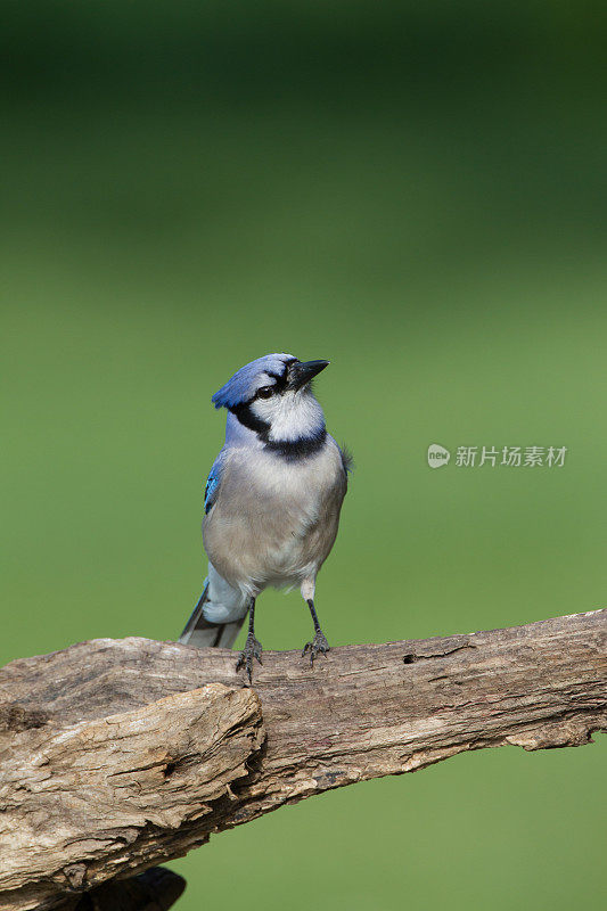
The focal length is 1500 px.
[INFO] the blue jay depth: 908 millimetres
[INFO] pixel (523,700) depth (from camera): 800 millimetres
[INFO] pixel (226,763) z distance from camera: 759 millimetres
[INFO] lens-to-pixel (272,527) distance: 914 millimetres
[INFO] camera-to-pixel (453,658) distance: 812 millimetres
